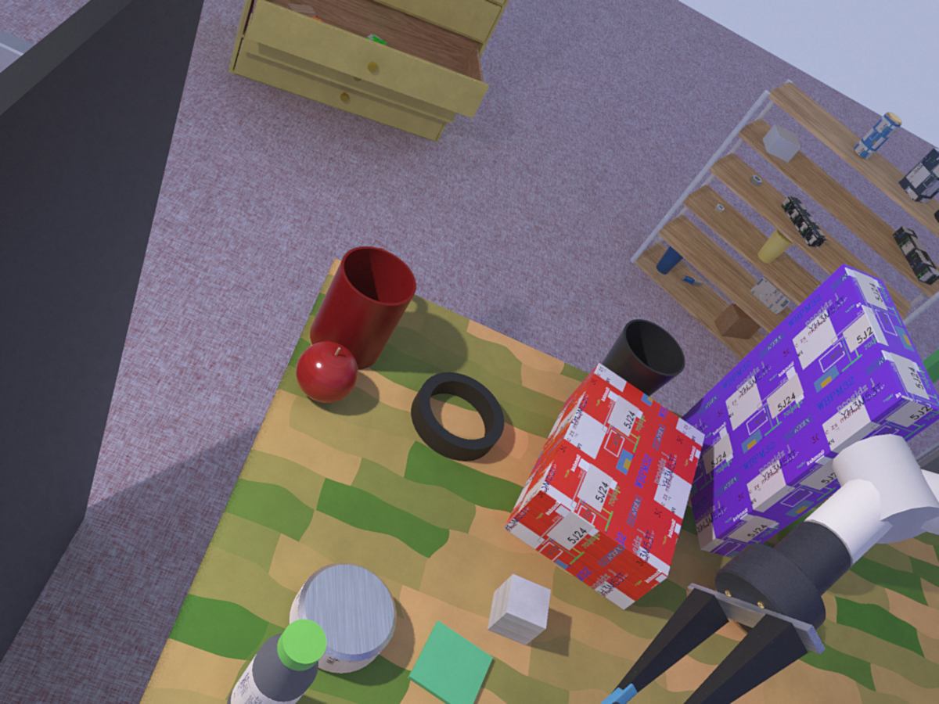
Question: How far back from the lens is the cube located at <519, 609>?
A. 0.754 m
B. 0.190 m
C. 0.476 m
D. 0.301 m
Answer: A. 0.754 m

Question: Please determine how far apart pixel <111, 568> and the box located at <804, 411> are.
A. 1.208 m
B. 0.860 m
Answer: A. 1.208 m

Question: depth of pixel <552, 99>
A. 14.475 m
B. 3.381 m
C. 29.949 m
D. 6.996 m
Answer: B. 3.381 m

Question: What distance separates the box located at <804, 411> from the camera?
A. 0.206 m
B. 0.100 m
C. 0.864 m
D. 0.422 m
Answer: C. 0.864 m

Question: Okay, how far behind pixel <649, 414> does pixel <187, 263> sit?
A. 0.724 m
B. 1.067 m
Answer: B. 1.067 m

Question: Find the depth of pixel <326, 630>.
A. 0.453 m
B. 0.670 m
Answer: B. 0.670 m

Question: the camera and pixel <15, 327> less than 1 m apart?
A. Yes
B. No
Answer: A. Yes

